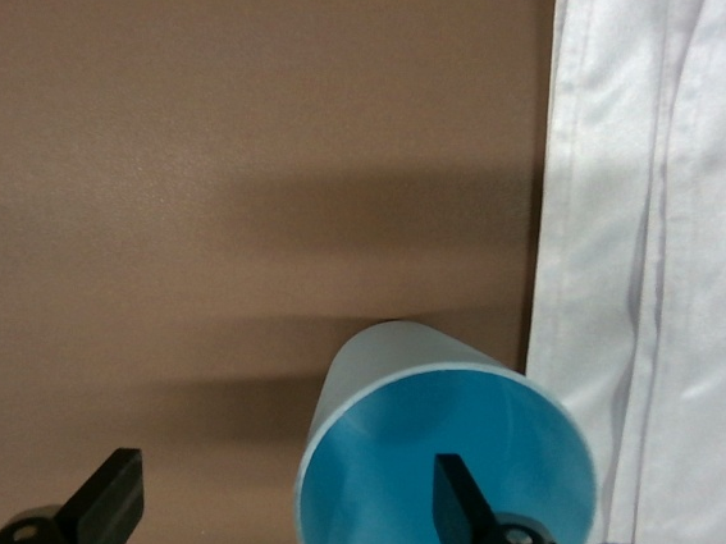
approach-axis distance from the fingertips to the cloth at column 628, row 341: 3.9 centimetres
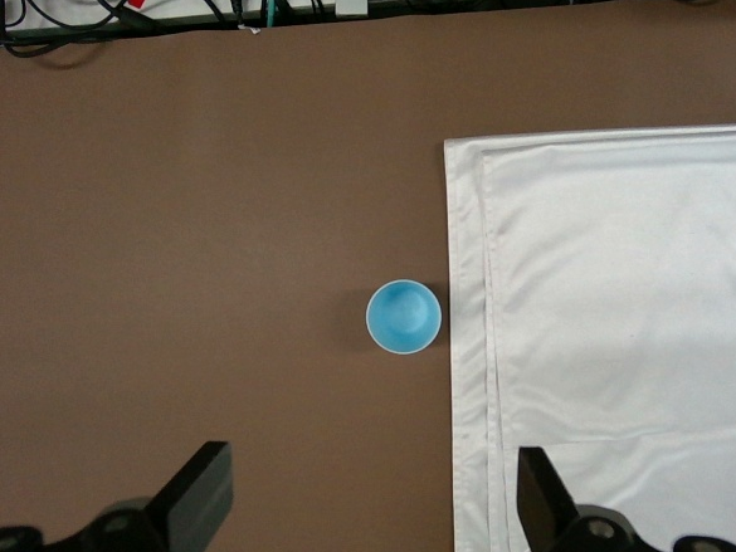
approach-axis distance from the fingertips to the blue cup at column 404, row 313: 40.3 centimetres
